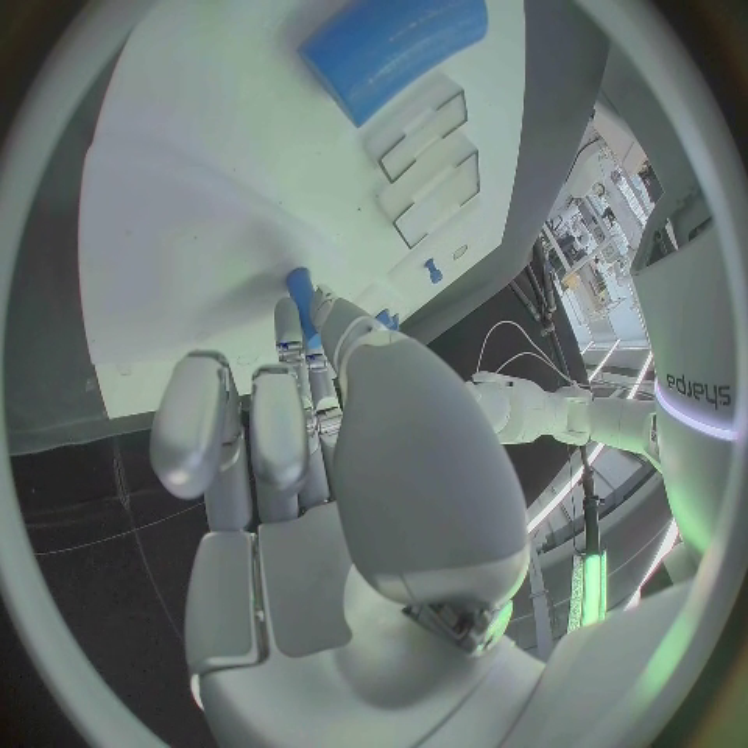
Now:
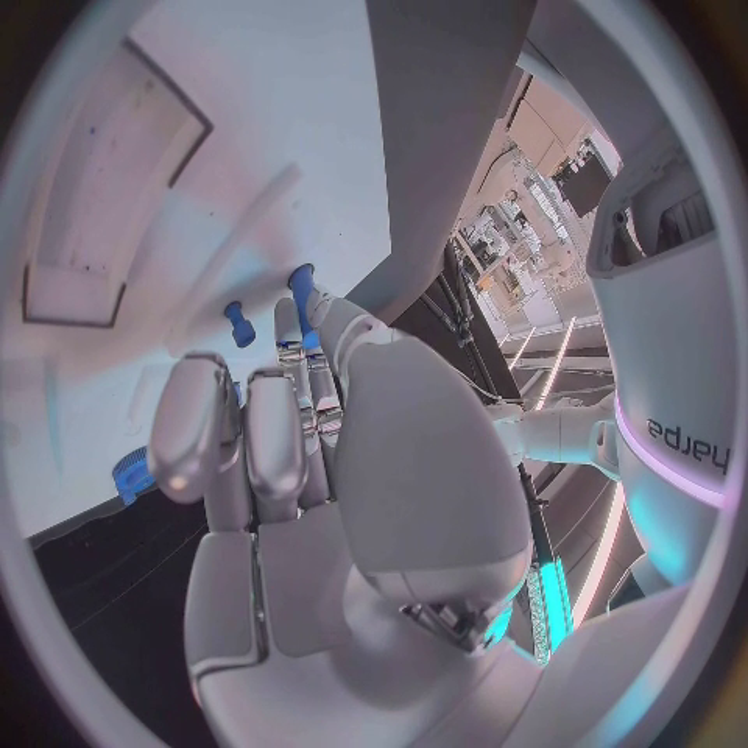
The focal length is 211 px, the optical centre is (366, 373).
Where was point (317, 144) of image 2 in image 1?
[484, 189]
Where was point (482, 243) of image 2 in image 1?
[569, 237]
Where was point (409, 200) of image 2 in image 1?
[516, 212]
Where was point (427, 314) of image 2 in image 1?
[514, 300]
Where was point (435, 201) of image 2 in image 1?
[531, 211]
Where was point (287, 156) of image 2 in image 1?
[473, 194]
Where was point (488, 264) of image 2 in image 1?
[575, 260]
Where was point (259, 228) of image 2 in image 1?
[453, 224]
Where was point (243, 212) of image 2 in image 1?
[452, 216]
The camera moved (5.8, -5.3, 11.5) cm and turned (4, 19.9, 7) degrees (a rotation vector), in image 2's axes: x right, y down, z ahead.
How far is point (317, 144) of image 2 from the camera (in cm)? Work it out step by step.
Same point in image 1: (484, 189)
Lens distortion: too large to triangulate
Estimated depth ≈ 7.4 cm
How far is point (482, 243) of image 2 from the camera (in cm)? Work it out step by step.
Same point in image 1: (569, 237)
Lens distortion: too large to triangulate
Estimated depth ≈ 265.9 cm
